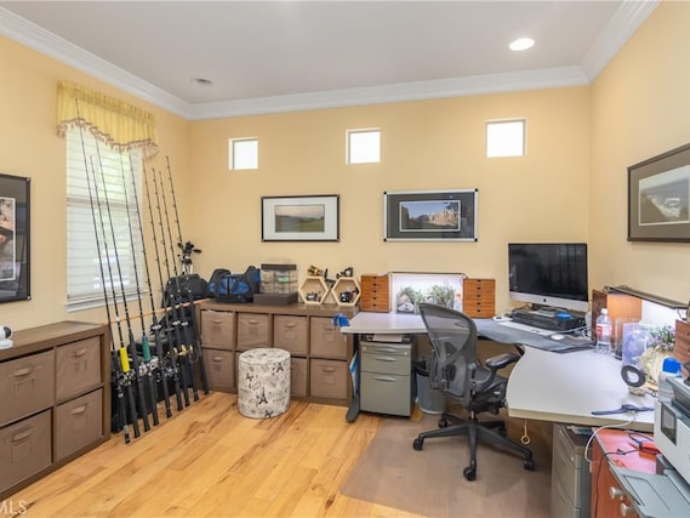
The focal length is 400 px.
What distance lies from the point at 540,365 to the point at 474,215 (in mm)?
1691

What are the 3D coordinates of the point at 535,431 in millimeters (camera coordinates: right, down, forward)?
(1390, 1259, 2986)

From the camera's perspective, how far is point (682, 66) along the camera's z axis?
1977 mm

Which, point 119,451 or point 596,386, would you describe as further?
point 119,451

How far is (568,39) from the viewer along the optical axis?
279cm

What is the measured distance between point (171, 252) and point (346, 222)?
1773 millimetres

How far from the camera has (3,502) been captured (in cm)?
208

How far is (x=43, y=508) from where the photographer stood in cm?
206

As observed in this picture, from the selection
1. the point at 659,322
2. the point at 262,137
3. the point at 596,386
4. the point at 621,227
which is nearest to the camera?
the point at 596,386

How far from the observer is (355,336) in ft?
11.3

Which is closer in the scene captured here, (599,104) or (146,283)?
(599,104)

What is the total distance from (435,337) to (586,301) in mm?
1055

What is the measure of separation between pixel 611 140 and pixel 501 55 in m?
0.99

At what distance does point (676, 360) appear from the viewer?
170 centimetres

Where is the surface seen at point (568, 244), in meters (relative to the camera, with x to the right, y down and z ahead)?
(1.55, -0.10, 2.85)

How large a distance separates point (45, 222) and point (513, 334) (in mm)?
3281

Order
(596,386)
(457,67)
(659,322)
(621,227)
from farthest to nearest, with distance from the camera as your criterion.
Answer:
(457,67) → (621,227) → (659,322) → (596,386)

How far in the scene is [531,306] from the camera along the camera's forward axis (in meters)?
3.30

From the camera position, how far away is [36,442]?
7.48 feet

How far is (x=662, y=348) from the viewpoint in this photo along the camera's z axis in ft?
6.30

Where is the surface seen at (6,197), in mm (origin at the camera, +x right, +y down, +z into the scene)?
(-2103, -384, 2469)

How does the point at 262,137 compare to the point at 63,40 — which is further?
the point at 262,137

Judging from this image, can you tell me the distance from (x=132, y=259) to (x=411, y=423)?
2.72m
